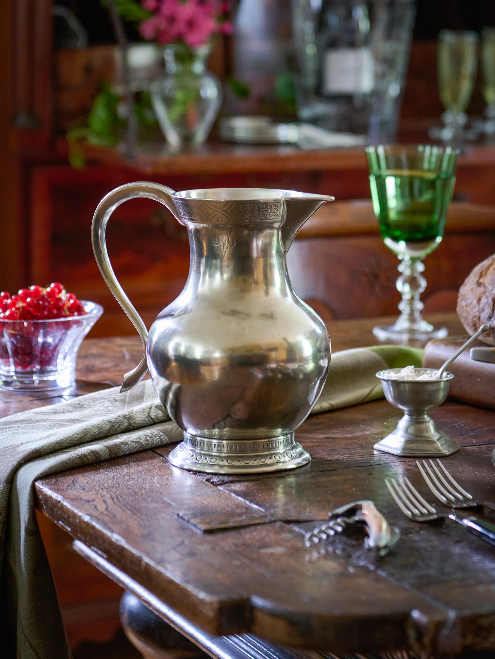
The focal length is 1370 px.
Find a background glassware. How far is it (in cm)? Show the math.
Location: (410, 221)
Endpoints: (410, 338), (412, 146)
Span in pixels = √((412 − 410)² + (338 − 146)²) = 192 px
Real span ≈ 19.0 cm
Depth = focal length × real span / span in pixels = 1370 × 19.0 / 192 = 135.6 cm
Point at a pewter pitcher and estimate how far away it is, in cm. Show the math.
Location: (231, 329)
Endpoints: (211, 190), (249, 471)
Span in pixels = √((249 − 211)² + (471 − 190)²) = 284 px
Real span ≈ 20.4 cm
Depth = focal length × real span / span in pixels = 1370 × 20.4 / 284 = 98.4 cm
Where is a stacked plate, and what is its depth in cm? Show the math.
Location: (284, 134)
Endpoints: (220, 127), (366, 142)
Span in pixels = √((366 − 220)² + (142 − 127)²) = 147 px
Real span ≈ 24.9 cm
Depth = focal length × real span / span in pixels = 1370 × 24.9 / 147 = 232.1 cm
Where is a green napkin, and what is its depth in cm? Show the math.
Location: (362, 374)
Endpoints: (312, 411), (418, 348)
Span in pixels = √((418 − 312)² + (411 − 348)²) = 123 px
Real span ≈ 10.4 cm
Depth = focal length × real span / span in pixels = 1370 × 10.4 / 123 = 115.8 cm
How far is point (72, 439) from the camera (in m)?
1.01
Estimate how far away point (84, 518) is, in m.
0.92
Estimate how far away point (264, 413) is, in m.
0.98
